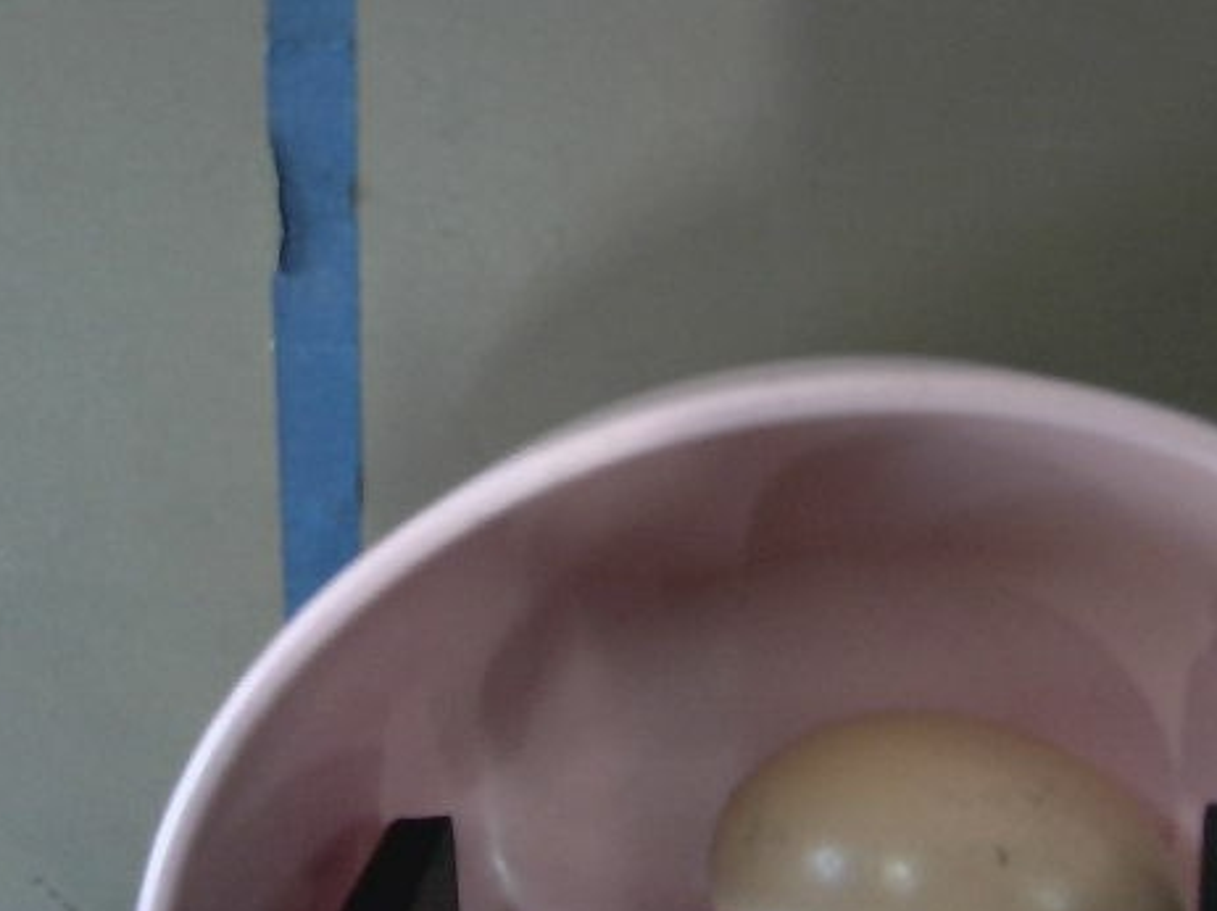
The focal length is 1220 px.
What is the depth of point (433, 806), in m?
0.154
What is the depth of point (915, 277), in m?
0.148
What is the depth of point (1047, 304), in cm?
15.0
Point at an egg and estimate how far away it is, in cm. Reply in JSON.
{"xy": [923, 870], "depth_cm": 13.9}
